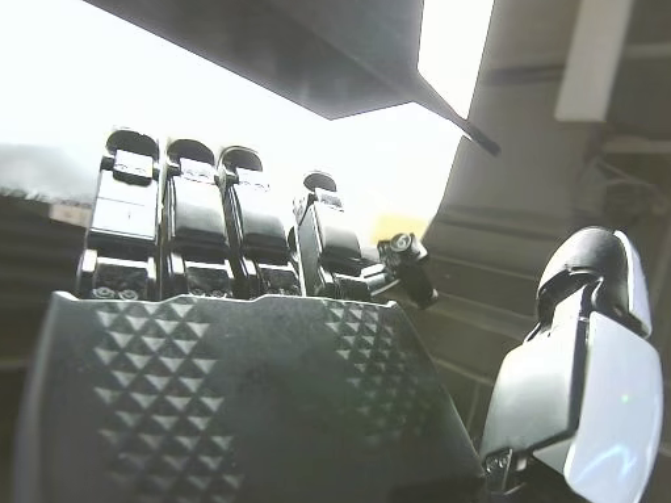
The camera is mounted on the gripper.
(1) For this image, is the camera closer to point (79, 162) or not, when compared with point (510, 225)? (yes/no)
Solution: Yes.
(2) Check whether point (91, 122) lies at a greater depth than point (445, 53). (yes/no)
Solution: No.
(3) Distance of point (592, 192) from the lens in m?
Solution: Measured from the camera, point (592, 192) is 1.94m away.
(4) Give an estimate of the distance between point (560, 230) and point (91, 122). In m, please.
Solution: The segment joining point (560, 230) and point (91, 122) has a length of 1.94m.
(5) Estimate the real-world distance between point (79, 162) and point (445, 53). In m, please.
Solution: Measured point to point, point (79, 162) and point (445, 53) are 0.57m apart.
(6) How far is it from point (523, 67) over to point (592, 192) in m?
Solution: The distance of point (523, 67) from point (592, 192) is about 0.69m.
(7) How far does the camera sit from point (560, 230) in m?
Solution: From where the picture was taken, point (560, 230) is about 1.90m away.
